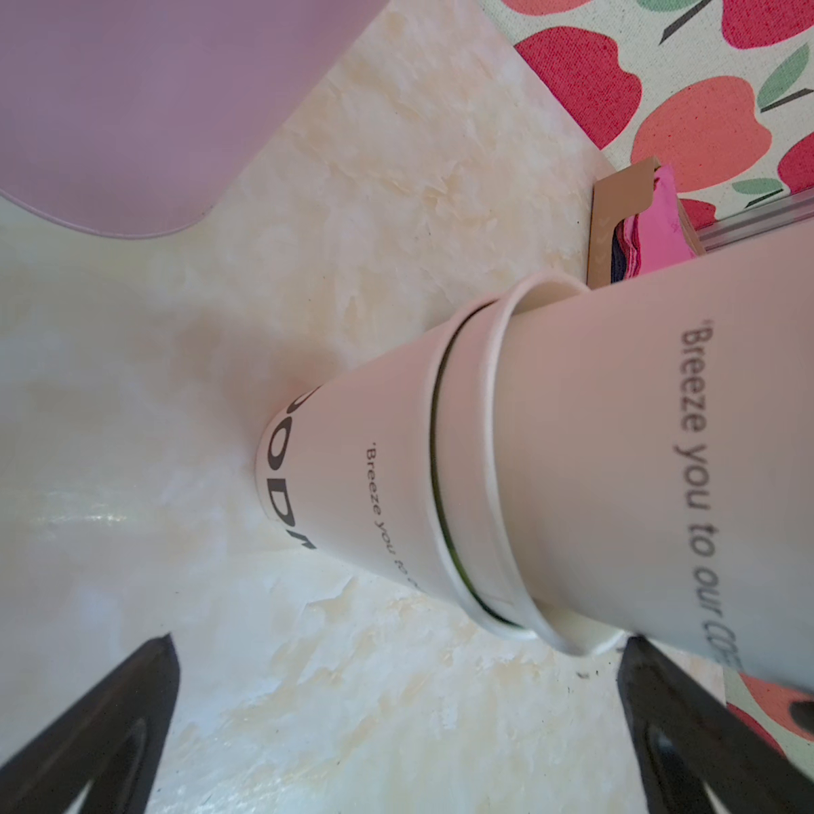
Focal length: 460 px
**Question:** What lateral and vertical jog brings the TCP onto the line toward the white paper cup seen at column 720, row 470 in inches?
**Answer:** 1.9 right, 2.0 up

**Question:** the depth at the white paper cup seen at column 720, row 470 in inches?
**Answer:** 2.6

